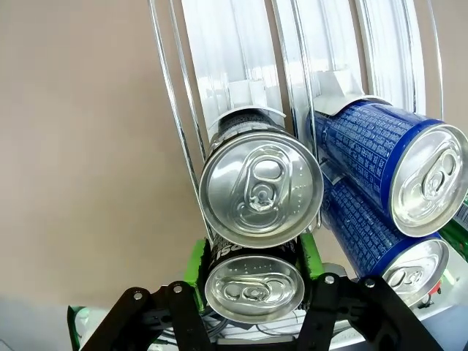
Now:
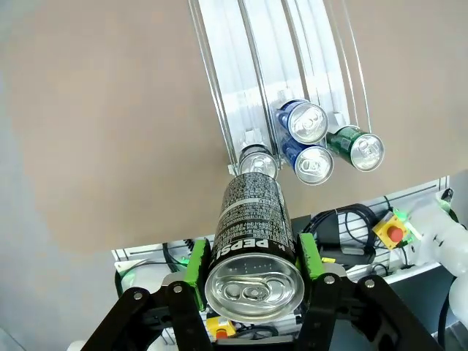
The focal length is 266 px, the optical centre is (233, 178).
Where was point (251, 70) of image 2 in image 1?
[263, 26]
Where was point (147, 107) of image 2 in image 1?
[59, 98]
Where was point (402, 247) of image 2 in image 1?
hidden
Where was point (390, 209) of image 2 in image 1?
hidden
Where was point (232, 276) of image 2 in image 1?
moved
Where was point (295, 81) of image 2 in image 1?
[347, 57]
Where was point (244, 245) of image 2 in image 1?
moved
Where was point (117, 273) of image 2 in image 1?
[70, 309]
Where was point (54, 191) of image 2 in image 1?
out of view
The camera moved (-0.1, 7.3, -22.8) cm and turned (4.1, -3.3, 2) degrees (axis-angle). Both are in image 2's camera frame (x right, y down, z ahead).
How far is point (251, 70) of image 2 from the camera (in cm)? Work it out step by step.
Match in image 1: (263, 26)
Lens distortion: too large to triangulate
Depth by eye ≈ 42.0 cm
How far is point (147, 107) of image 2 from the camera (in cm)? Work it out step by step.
Match in image 1: (59, 98)
Lens distortion: too large to triangulate
Depth by eye ≈ 45.0 cm
